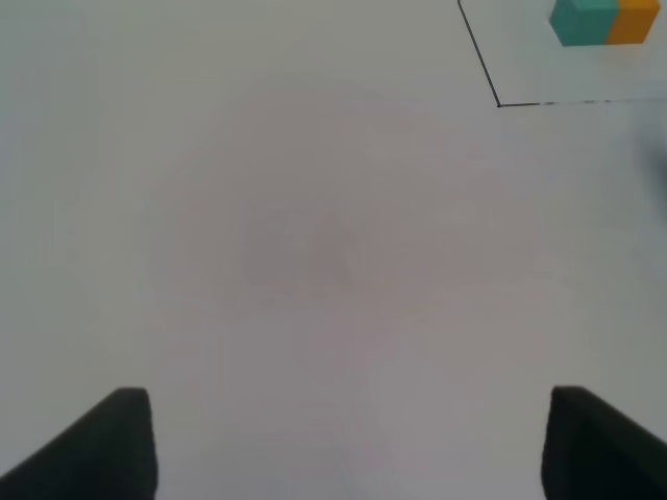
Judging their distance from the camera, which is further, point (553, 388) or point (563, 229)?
point (563, 229)

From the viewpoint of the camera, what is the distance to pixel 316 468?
1.081ft

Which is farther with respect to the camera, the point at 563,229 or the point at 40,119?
the point at 40,119

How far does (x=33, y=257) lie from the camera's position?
402mm

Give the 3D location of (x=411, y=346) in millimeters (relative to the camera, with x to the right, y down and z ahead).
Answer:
(43, 55, 375)

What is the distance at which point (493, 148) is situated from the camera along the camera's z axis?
478 millimetres

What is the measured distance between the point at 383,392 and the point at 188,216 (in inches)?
7.02

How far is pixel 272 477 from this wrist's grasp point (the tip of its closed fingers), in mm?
223

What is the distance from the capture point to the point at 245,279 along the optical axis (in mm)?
399

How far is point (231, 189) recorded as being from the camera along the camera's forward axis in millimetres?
444

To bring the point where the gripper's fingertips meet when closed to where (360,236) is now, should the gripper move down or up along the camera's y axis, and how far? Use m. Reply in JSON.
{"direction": "up", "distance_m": 0.042}

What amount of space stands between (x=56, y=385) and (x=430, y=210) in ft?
0.845

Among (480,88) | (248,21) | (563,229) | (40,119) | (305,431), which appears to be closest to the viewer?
(305,431)

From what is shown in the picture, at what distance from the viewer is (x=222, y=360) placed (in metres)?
0.365

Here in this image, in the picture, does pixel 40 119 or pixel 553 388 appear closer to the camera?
pixel 553 388

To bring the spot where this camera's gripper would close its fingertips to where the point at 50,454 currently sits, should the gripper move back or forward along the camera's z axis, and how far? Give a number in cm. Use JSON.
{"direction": "back", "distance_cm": 2.6}

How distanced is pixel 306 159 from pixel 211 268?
0.114m

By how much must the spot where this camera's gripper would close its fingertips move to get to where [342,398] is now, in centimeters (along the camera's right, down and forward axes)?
(-0.2, 5.1, 23.0)

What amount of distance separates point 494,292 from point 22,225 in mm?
309

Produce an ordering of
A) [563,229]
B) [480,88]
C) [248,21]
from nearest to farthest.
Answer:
[563,229] < [480,88] < [248,21]

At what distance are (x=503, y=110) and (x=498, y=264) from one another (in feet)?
0.495

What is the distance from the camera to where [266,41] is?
0.542 metres

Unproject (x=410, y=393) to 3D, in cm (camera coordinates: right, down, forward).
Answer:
(4.0, 7.9, 35.7)

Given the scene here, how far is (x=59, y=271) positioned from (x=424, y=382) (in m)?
0.234

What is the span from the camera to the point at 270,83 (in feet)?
1.675

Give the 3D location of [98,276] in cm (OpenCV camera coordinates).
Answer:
(-15.0, 1.4, 39.6)

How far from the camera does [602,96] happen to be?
20.39 inches
